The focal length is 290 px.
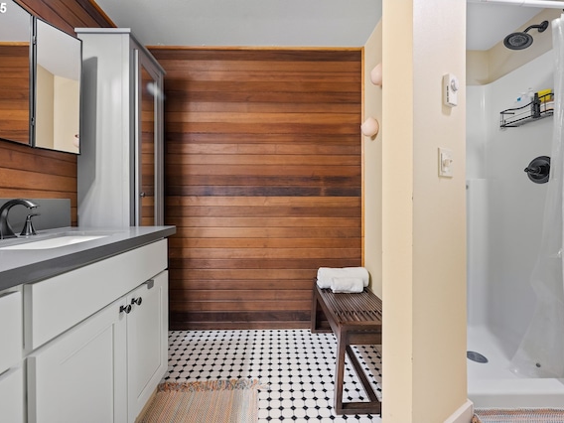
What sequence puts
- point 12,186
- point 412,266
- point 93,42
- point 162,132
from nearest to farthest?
point 412,266
point 12,186
point 93,42
point 162,132

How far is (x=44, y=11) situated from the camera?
5.03 ft

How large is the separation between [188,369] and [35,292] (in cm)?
140

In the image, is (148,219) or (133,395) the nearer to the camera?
(133,395)

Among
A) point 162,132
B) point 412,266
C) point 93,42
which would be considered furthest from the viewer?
point 162,132

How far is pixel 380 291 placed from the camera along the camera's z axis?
6.51 ft

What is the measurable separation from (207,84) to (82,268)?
6.29 ft

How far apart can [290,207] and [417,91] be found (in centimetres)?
148

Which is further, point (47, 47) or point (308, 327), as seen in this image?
point (308, 327)

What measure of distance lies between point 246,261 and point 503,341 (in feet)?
6.14

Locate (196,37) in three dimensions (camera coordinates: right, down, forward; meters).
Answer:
(-0.66, -1.34, 2.25)

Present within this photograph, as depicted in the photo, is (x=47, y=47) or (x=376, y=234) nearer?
(x=47, y=47)

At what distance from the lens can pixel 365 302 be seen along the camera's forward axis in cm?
181

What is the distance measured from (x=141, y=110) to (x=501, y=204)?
8.28ft

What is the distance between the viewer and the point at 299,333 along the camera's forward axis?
236 centimetres

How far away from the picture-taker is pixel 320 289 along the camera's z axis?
209 cm

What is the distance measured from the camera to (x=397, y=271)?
3.75 ft

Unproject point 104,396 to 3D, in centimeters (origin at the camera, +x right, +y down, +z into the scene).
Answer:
(-61, 64, 100)

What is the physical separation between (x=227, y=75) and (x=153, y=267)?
5.58ft

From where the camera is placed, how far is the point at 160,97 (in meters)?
2.14

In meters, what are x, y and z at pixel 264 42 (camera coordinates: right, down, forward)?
(-0.14, -1.35, 2.33)

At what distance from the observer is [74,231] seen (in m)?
1.47

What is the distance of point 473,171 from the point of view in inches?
87.6
